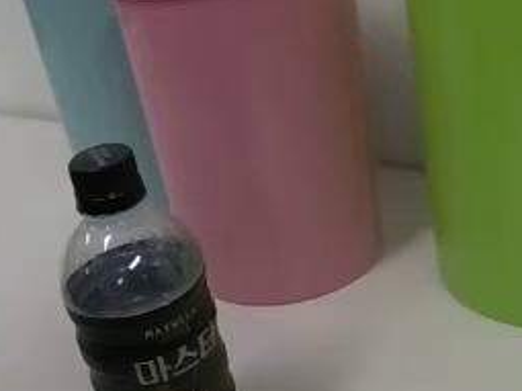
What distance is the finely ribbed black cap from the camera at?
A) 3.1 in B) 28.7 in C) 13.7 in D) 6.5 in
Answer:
C)
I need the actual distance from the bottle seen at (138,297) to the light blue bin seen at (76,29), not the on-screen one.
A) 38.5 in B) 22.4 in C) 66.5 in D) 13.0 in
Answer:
D)
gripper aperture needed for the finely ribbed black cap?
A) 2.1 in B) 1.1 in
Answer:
B)
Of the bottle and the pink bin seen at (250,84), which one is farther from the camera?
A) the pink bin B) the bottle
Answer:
A)
